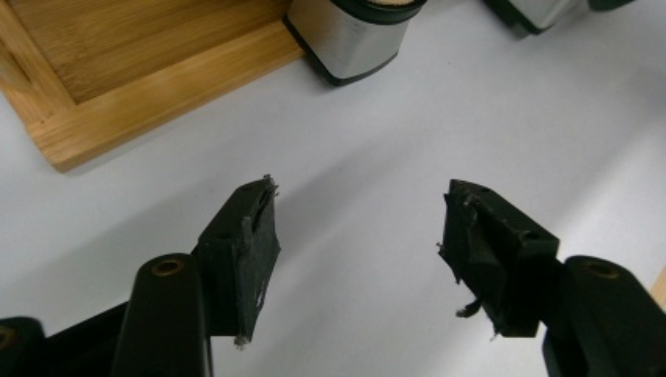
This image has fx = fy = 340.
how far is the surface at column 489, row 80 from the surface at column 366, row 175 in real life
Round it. ~0.12 m
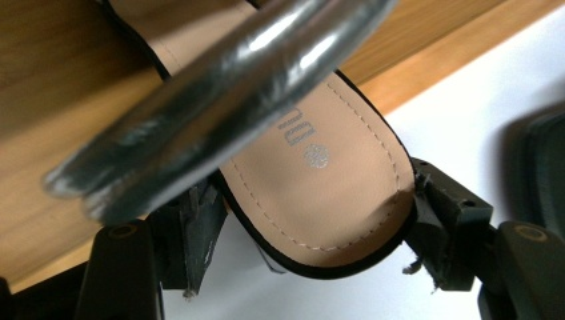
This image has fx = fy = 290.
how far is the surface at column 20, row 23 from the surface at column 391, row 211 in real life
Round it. ~0.19 m
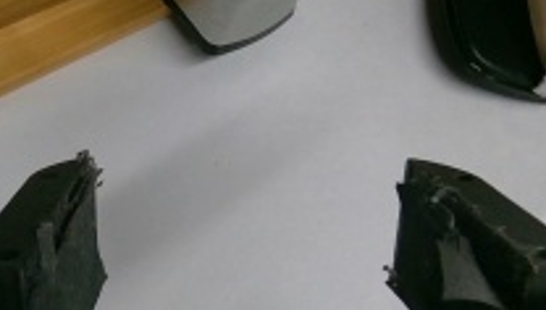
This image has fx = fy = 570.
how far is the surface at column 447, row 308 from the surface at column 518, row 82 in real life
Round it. ~0.23 m
